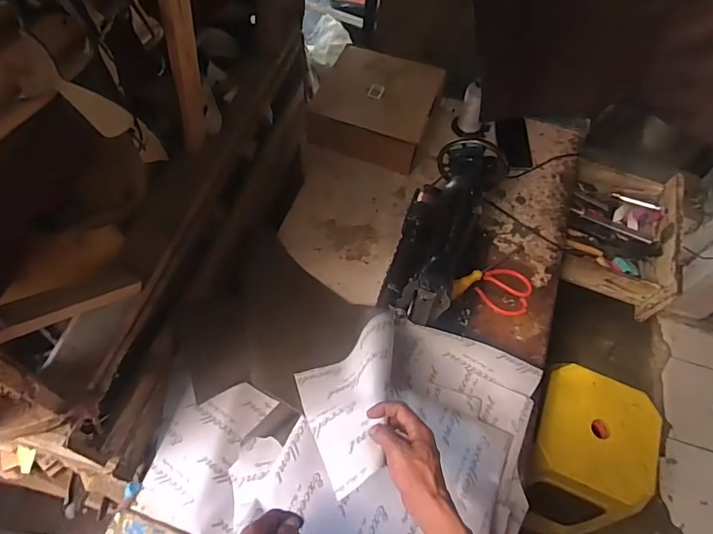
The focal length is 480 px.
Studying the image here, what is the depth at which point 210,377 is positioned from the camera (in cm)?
82.7

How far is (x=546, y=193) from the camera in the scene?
1.090 meters

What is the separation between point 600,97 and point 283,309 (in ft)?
3.055

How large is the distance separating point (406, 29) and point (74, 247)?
41.99 inches

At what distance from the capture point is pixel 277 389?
762 millimetres

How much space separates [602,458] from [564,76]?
91.3cm

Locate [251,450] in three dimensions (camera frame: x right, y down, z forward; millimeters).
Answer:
(-167, 292, 769)

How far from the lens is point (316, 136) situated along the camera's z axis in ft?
3.469

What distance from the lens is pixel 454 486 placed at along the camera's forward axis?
74.3cm

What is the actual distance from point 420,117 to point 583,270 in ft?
1.689

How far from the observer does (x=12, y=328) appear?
0.591 m

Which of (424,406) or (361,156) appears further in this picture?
(361,156)

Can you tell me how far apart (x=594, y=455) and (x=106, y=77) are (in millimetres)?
1154

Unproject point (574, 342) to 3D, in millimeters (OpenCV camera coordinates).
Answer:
(787, 272, 1746)

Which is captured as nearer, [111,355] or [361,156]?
[111,355]

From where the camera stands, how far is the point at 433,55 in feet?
4.543

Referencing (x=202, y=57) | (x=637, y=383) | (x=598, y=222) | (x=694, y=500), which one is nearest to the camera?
(x=202, y=57)

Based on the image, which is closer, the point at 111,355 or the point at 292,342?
the point at 111,355

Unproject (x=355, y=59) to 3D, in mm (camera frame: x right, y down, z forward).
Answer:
(-2, -472, 1098)

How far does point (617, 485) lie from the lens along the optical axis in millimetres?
1037

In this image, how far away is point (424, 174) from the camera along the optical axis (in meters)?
1.097

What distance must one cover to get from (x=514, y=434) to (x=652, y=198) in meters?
0.725

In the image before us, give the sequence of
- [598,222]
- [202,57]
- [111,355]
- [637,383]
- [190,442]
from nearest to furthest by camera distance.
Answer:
[111,355] < [190,442] < [202,57] < [598,222] < [637,383]
